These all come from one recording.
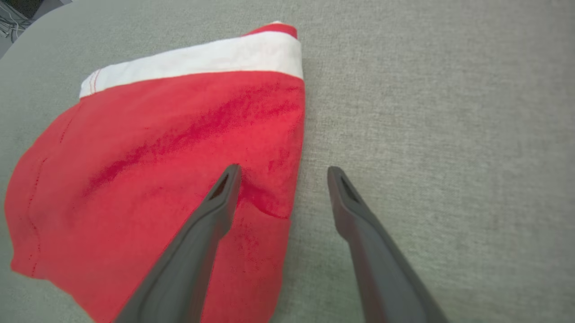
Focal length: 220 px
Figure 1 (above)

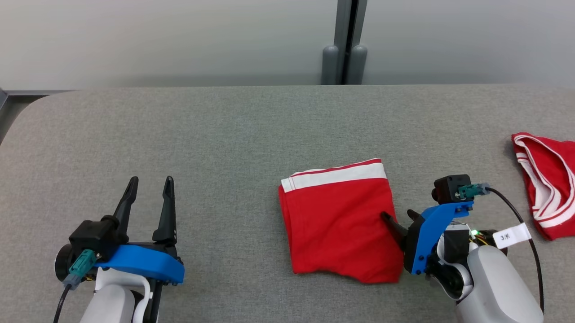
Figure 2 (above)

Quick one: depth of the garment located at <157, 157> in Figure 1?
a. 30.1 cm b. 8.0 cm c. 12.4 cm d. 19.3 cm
c. 12.4 cm
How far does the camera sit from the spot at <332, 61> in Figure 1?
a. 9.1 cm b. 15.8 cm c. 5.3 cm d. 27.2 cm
b. 15.8 cm
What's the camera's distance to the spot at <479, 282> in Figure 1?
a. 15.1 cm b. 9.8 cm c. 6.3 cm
b. 9.8 cm
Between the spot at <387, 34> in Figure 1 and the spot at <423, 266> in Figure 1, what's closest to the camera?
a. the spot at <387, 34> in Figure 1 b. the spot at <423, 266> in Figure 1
b. the spot at <423, 266> in Figure 1
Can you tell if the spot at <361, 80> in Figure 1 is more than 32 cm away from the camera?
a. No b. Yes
a. No
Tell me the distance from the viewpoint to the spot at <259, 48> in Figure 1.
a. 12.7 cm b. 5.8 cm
a. 12.7 cm
